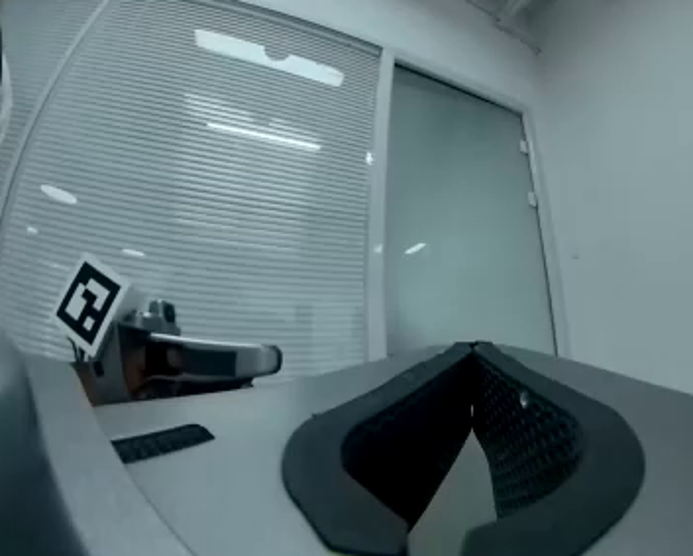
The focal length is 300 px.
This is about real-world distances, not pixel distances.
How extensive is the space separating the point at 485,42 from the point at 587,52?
2.224 ft

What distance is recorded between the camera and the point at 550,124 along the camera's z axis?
4.535ft

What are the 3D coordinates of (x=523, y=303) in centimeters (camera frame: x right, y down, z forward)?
(81.3, 15.9, 125.9)

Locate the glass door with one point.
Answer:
[458,232]

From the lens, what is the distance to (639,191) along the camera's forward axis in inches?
35.08

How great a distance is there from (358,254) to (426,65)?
38.99 inches

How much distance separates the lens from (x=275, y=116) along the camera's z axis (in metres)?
0.991

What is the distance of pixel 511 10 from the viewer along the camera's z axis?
4.066 feet

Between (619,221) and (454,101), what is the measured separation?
3.544ft

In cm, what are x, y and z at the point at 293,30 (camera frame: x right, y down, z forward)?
(-30.2, -97.7, 101.3)

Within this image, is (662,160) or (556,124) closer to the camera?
(662,160)

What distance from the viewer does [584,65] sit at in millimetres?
1066

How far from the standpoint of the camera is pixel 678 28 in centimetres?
46.6

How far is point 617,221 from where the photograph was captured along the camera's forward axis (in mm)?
1029

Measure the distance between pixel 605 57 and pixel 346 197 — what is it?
1688mm

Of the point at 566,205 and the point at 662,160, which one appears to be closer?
the point at 662,160

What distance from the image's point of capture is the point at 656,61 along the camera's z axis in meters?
0.640
